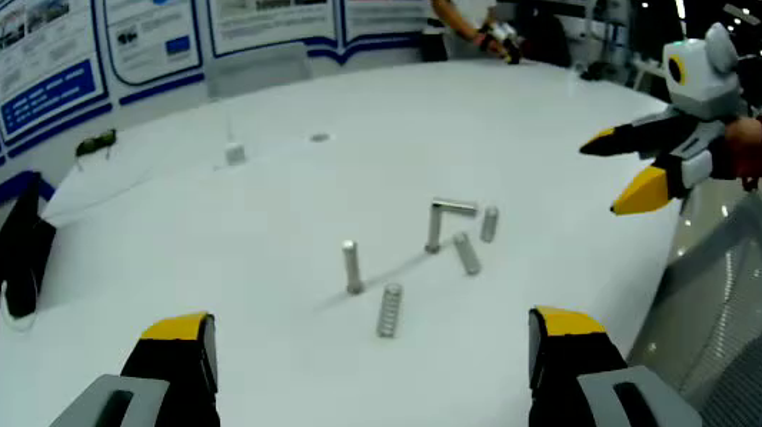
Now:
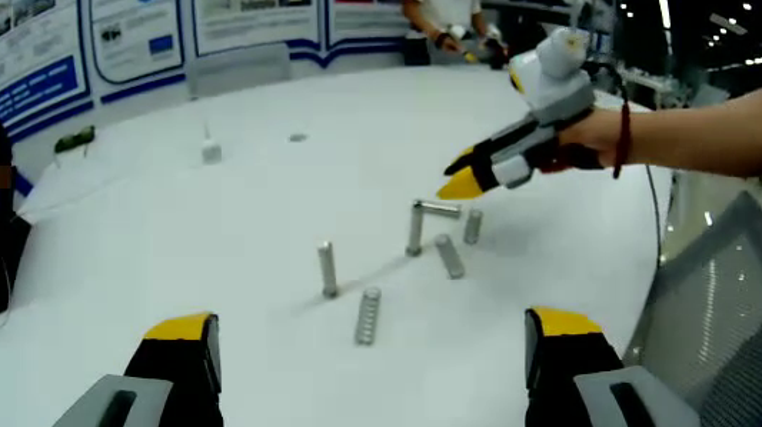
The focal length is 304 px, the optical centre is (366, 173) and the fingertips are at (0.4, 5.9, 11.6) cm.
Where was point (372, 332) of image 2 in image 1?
[393, 326]
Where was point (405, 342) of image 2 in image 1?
[424, 336]
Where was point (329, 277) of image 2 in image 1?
[353, 275]
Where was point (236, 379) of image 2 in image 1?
[259, 373]
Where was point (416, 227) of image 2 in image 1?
[435, 226]
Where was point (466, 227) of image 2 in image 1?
[483, 225]
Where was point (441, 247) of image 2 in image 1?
[458, 245]
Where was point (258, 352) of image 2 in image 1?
[282, 347]
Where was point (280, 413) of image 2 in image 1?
[303, 404]
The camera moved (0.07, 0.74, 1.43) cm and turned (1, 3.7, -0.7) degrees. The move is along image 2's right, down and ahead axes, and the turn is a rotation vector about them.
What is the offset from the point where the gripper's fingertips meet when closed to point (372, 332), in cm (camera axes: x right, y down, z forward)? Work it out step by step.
In image 1: (393, 326)
Lens distortion: too large to triangulate
Depth ~ 21.8 cm
Right of the camera ~ 0.5 cm
Down from the camera ~ 12.7 cm
From the fingertips = (right, down, depth) - fingertips = (0.5, 12.7, 21.8) - (0.4, 5.9, 11.6) = (0.1, 6.8, 10.2) cm
Is that point where the fingertips would close? no
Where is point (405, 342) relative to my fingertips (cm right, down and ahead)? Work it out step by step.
In image 1: (424, 336)
Lens distortion: too large to triangulate
Depth ~ 21.0 cm
Right of the camera ~ 3.1 cm
Down from the camera ~ 13.2 cm
From the fingertips = (right, down, depth) - fingertips = (3.1, 13.2, 21.0) - (0.4, 5.9, 11.6) = (2.7, 7.3, 9.4) cm
Is that point where the fingertips would close? no
